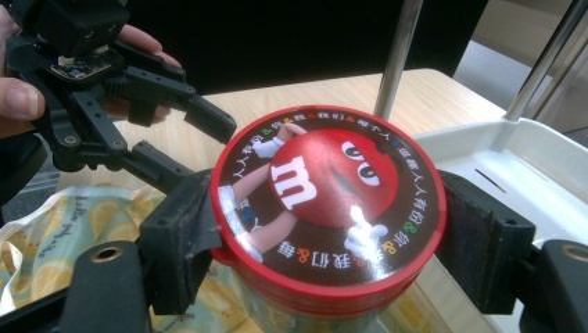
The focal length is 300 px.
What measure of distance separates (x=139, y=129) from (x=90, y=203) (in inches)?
7.96

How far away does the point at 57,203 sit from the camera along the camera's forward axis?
183 millimetres

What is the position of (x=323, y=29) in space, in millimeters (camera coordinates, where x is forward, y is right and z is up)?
(1017, 102, 461)

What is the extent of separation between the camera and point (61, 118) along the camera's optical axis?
6.47 inches

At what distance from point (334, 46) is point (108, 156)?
1.038 metres

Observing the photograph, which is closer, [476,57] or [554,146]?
[554,146]

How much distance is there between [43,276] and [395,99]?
448 millimetres

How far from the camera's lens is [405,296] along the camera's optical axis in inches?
8.04

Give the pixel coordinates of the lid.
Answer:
(326, 188)

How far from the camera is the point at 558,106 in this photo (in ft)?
4.311

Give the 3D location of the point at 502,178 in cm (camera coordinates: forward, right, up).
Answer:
(28.0, 19.6, -1.1)

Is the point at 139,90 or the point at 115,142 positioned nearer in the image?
the point at 115,142

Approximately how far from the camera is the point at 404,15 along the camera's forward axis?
7.05 inches

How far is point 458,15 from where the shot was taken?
1277 millimetres

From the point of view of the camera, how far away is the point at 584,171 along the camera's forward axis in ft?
0.856

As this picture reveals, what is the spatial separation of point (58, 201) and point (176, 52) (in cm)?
75.4

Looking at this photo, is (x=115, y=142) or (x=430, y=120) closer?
(x=115, y=142)

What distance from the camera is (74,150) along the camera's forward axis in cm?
16.3
